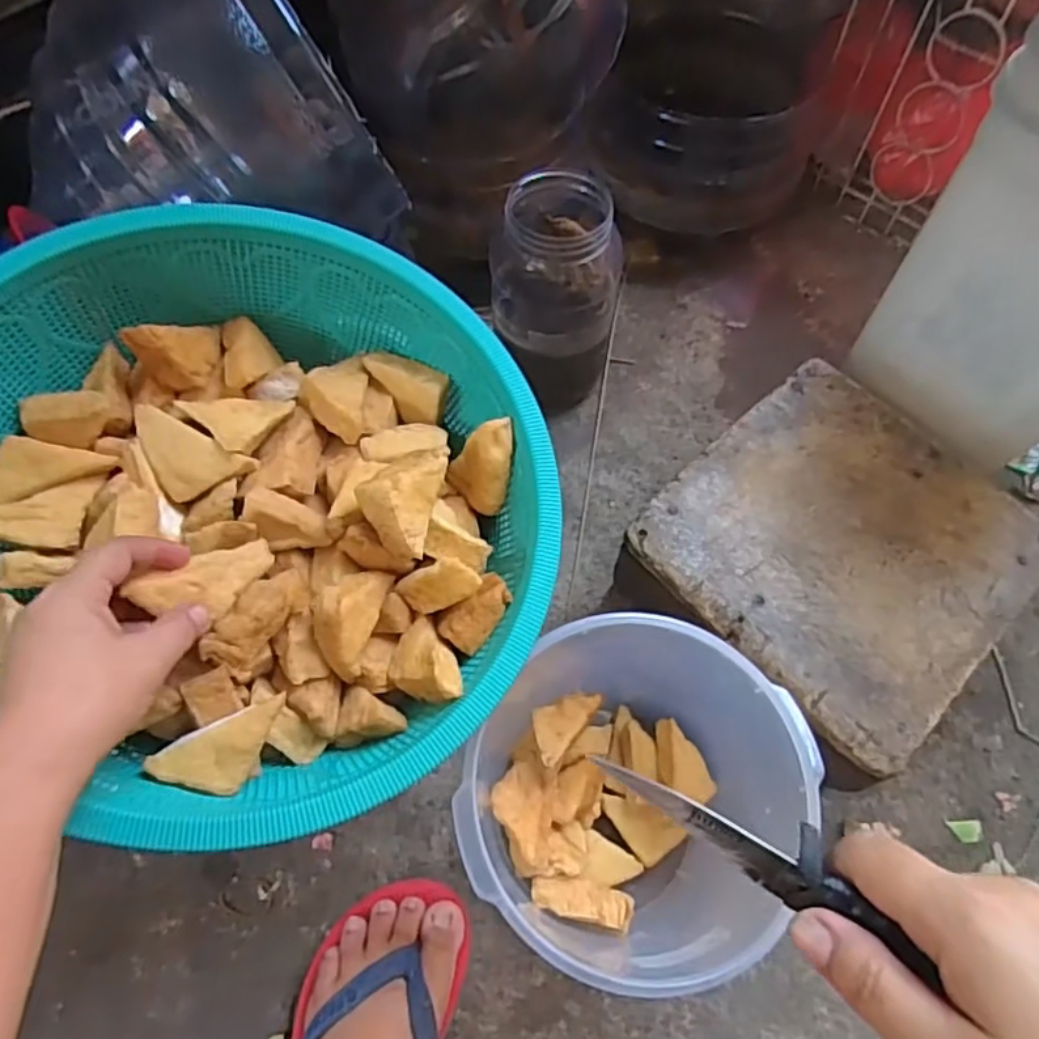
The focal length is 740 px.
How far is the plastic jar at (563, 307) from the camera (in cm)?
68.8
